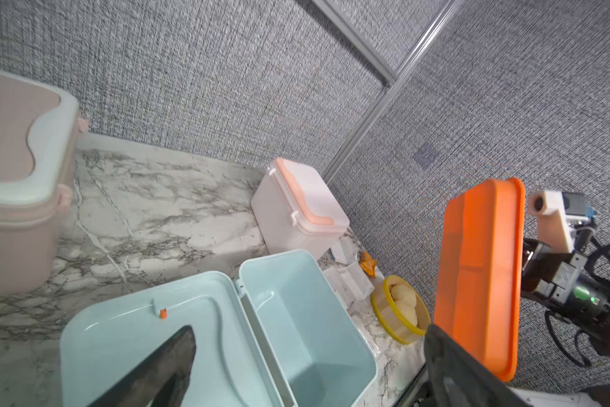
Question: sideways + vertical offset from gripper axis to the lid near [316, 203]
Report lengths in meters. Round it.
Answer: Right 0.03 m / down 0.13 m.

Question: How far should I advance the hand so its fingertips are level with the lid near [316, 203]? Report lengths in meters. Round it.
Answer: About 0.38 m.

